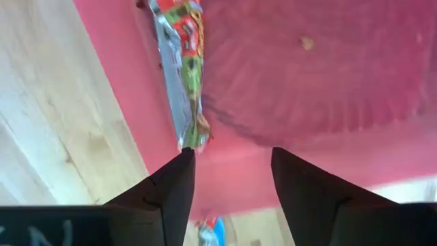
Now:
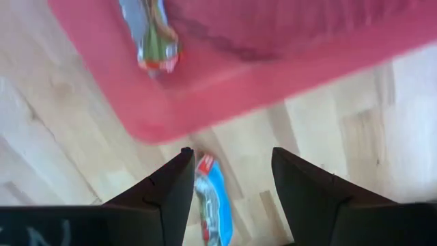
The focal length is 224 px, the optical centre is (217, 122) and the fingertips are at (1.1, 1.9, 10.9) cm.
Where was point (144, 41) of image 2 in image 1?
[185, 133]
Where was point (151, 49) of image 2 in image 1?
[191, 140]
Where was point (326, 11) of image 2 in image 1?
[329, 118]
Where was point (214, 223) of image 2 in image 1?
out of view
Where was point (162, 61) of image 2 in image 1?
[197, 147]
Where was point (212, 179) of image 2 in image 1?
[216, 232]
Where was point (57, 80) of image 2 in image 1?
[95, 135]
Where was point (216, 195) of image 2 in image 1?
[217, 243]
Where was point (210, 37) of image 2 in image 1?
[235, 124]
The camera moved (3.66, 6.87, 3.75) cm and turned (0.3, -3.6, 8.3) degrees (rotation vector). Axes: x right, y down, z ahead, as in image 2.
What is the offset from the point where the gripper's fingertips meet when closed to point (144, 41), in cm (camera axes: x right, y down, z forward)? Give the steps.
In image 1: (185, 133)
Lens distortion: small
Without the rotation = (185, 133) rotated by (-0.3, 3.6, -8.3) degrees = (201, 138)
Parallax in y = 138 - 41 = 97 px
Pixels from centre = 138 - 122 = 16 px
Depth = (focal length * move down - pixels from centre * move ahead) / parallax = (224 * 6.87 - 16 * 3.75) / 97 = (1538.88 - 60) / 97 = 1478.88 / 97 = 15.2 cm
Right of the camera = (x - centre x) * depth / focal length = (144 - 217) * 15.2 / 224 = -5.0 cm
Down from the camera = (y - centre y) * depth / focal length = (41 - 122) * 15.2 / 224 = -5.5 cm
From the fingertips = (right, down, depth) - fingertips = (-5.0, -5.5, 15.2) - (1.1, 1.9, 10.9) = (-6.1, -7.4, 4.3) cm
Between the fingers? no
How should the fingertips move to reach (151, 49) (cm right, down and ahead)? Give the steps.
In image 1: (191, 140)
Lens distortion: small
Without the rotation = (191, 140) rotated by (-0.3, 3.6, -8.3) degrees = (208, 144)
Parallax in y = 144 - 49 = 95 px
Pixels from centre = 144 - 122 = 22 px
Depth = (focal length * move down - pixels from centre * move ahead) / parallax = (224 * 6.87 - 22 * 3.75) / 95 = (1538.88 - 82.5) / 95 = 1456.38 / 95 = 15.3 cm
Right of the camera = (x - centre x) * depth / focal length = (151 - 217) * 15.3 / 224 = -4.5 cm
Down from the camera = (y - centre y) * depth / focal length = (49 - 122) * 15.3 / 224 = -5.0 cm
From the fingertips = (right, down, depth) - fingertips = (-4.5, -5.0, 15.3) - (1.1, 1.9, 10.9) = (-5.6, -6.9, 4.4) cm
Between the fingers? no
